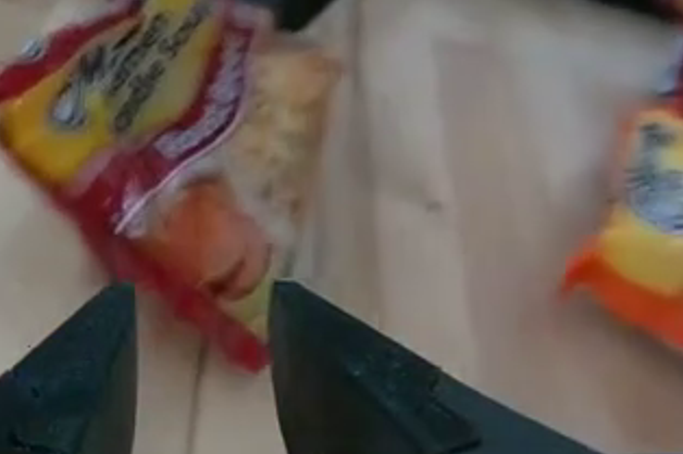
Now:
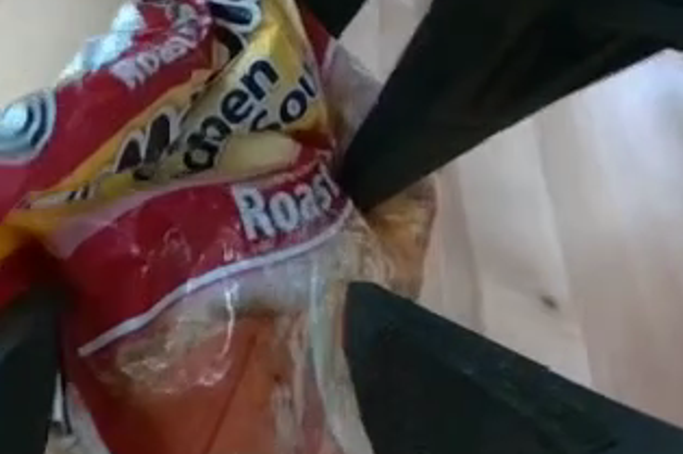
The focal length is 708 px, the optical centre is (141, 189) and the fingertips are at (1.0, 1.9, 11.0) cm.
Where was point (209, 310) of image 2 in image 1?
[173, 189]
